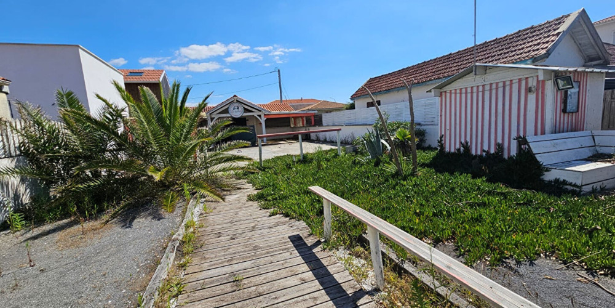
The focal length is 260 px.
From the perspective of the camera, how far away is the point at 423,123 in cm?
1051

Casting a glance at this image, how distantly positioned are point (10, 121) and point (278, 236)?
17.2ft

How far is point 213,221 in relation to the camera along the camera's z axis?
14.4 feet

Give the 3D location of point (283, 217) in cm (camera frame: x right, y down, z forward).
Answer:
(-40, 105, 443)

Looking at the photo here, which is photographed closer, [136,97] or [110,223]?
[110,223]

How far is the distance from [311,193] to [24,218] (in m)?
5.05

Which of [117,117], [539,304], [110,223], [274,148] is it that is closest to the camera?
[539,304]

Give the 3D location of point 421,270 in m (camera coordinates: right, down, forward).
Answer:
(1.01, 1.03, 2.35)

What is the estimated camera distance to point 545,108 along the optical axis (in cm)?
529

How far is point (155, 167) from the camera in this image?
5398mm

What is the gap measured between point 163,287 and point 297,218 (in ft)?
7.06

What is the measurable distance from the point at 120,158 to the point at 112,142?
0.87 meters

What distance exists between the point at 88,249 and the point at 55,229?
1.40 metres

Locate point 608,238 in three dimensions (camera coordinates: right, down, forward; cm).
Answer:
(299, 83, 263)

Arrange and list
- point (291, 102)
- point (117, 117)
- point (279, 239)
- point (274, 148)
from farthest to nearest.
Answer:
1. point (291, 102)
2. point (274, 148)
3. point (117, 117)
4. point (279, 239)

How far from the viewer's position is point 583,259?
2422mm

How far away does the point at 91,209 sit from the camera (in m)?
4.95

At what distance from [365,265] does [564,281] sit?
1.67 metres

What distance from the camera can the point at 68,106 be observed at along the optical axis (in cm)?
566

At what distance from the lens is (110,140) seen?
214 inches

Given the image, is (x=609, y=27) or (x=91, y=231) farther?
(x=609, y=27)

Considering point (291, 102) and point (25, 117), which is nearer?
point (25, 117)

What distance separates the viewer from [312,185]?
226 inches
